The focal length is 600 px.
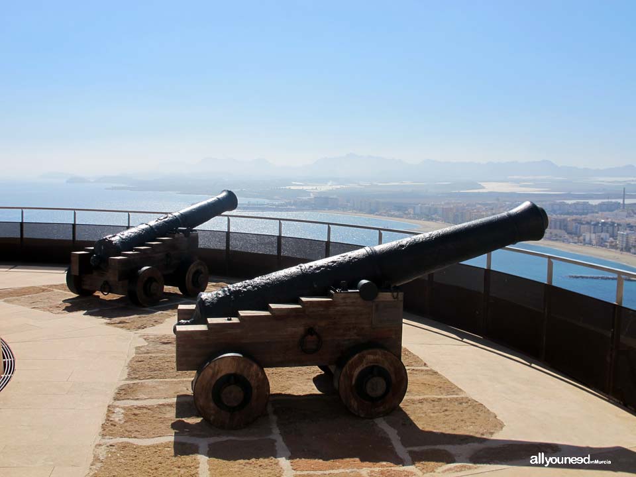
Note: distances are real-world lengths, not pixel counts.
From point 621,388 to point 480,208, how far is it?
41.3 ft

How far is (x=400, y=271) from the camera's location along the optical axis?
221 inches

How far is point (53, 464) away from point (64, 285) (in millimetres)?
7522

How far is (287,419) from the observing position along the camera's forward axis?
5.05 metres

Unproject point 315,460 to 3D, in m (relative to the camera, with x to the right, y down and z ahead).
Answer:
(-0.02, 1.58, 4.25)

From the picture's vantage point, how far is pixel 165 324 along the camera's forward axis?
830 cm

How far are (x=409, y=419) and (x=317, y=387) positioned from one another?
1094 mm

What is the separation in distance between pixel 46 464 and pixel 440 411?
317 cm

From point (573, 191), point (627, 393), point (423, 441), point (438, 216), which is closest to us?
point (423, 441)

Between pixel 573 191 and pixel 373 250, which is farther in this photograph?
pixel 573 191

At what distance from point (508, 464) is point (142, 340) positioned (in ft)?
15.7

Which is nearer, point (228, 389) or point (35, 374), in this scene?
point (228, 389)

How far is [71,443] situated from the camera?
4414 mm

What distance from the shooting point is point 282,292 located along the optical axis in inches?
210

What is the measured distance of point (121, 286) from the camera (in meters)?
9.52

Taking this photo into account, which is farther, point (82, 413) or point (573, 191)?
point (573, 191)

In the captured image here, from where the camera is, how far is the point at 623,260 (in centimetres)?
923

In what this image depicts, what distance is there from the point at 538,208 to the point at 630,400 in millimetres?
1979

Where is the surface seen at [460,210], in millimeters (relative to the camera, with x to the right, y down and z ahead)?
(3388, -671, 14188)

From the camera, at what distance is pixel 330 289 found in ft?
17.5

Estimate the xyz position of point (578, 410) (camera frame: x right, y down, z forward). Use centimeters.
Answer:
(236, 156, 539)

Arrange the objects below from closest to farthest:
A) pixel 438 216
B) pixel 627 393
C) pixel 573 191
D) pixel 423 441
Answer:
pixel 423 441, pixel 627 393, pixel 438 216, pixel 573 191

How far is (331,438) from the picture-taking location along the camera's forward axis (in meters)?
4.66
